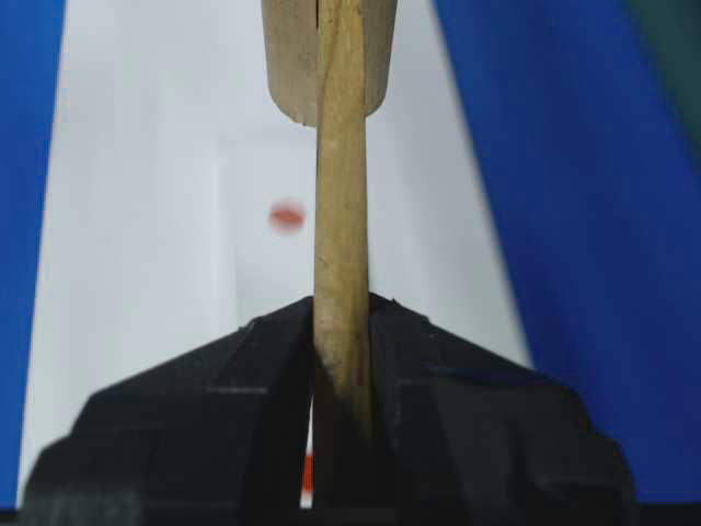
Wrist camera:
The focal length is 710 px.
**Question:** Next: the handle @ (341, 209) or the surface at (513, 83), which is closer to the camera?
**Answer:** the handle @ (341, 209)

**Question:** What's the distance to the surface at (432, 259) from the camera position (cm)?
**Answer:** approx. 36.3 centimeters

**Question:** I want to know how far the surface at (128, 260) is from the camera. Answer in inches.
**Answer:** approx. 13.2 inches

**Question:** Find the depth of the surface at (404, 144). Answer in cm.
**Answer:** approx. 39.8 centimeters

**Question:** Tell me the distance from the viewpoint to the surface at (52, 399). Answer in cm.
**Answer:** approx. 29.6 centimeters

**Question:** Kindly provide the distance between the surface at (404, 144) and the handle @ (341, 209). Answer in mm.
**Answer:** approx. 271 millimeters

